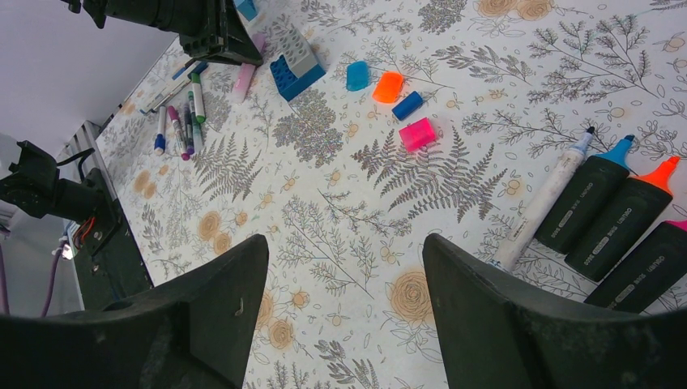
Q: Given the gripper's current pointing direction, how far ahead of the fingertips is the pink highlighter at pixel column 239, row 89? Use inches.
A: 15.0 inches.
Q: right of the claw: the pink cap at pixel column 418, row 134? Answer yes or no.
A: Yes.
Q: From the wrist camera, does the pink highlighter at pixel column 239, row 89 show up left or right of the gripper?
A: Left.
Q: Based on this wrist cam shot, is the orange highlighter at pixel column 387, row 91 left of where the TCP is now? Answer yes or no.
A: No.
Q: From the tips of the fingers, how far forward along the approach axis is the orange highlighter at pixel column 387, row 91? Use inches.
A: 9.9 inches.
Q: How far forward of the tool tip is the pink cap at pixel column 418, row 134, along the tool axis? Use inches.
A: 7.1 inches.
